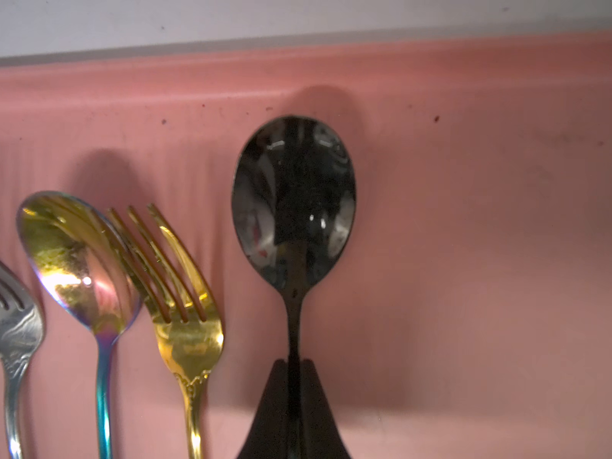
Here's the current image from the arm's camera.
> Horizontal direction for moving the gold fork located at (x=186, y=338) to the black spoon located at (x=293, y=199)? (left/right)
Right.
> Ignoring left and right, is the gold fork located at (x=186, y=338) up or down from the black spoon located at (x=293, y=199) in the picture?
Down.
